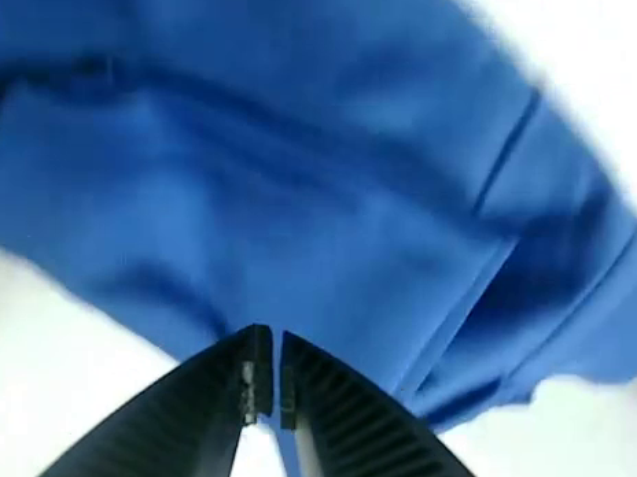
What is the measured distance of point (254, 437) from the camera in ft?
0.621

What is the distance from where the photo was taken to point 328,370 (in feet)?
0.390

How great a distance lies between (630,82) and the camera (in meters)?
0.162

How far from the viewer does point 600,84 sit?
0.162 m

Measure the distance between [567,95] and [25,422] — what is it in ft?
0.590

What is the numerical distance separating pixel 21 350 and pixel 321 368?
0.341 ft

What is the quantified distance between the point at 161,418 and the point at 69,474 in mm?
18

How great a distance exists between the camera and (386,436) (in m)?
0.099

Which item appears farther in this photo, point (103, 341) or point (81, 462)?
point (103, 341)

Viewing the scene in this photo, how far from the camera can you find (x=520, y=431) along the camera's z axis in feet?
0.629

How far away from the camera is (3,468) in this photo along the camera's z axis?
18.9 cm

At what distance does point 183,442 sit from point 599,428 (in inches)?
5.82

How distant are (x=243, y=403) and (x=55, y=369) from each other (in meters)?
0.086

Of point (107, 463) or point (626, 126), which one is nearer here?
point (107, 463)

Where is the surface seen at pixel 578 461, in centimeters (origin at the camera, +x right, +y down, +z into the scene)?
(8.2, 7.1, 19.6)

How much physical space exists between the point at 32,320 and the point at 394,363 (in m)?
0.103

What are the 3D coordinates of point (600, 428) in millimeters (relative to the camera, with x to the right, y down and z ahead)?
(87, 59, 192)

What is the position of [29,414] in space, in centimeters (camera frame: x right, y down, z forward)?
(-8.7, 5.3, 18.3)

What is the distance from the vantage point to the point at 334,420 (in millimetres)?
103

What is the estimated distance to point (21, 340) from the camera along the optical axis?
176mm
